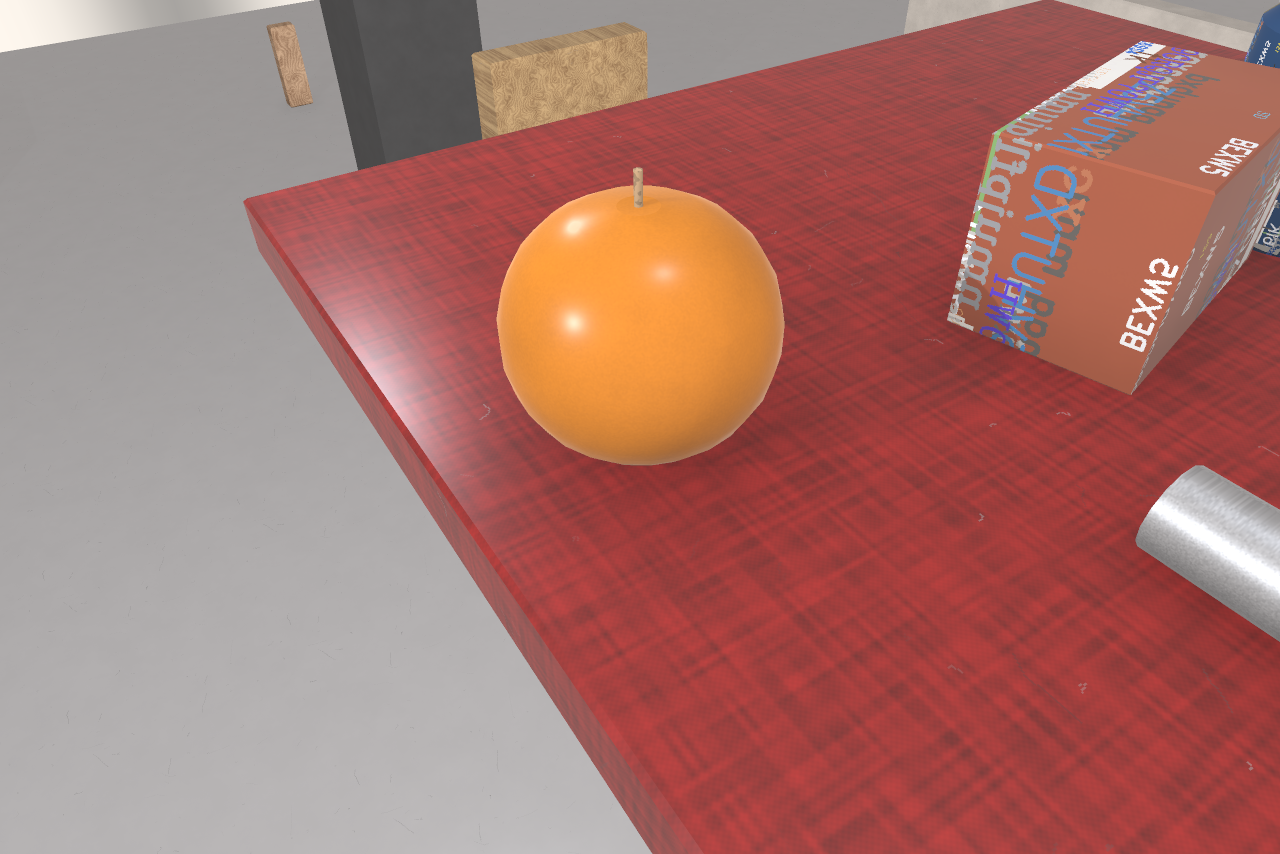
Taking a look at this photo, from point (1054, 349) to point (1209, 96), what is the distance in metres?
0.10

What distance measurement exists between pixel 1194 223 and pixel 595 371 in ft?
0.59

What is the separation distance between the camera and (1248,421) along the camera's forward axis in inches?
11.36

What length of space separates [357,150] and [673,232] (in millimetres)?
1983

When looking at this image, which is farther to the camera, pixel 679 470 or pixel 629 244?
pixel 679 470

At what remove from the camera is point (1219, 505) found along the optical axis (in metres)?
0.22

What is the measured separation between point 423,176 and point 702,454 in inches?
9.46

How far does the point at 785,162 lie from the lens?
0.45 m

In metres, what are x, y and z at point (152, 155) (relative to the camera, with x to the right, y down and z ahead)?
(-1.503, -0.837, 2.778)

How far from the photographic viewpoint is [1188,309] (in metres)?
0.31

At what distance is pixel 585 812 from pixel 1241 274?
1021 millimetres

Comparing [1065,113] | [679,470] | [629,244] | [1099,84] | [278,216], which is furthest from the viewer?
[278,216]

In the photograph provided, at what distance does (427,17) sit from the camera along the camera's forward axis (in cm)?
174.8

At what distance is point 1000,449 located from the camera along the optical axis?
0.28 m

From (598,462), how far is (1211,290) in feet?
0.77

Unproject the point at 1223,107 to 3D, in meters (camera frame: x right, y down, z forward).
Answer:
(0.195, -0.107, 0.301)

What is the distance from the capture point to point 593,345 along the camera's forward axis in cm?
22.8

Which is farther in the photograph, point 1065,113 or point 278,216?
point 278,216

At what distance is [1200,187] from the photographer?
0.837 ft

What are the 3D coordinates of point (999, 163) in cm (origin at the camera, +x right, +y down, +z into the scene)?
(11.6, -8.5, 29.2)

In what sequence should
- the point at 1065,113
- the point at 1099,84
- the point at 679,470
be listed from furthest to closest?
the point at 1099,84 > the point at 1065,113 > the point at 679,470

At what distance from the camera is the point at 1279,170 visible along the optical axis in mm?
322
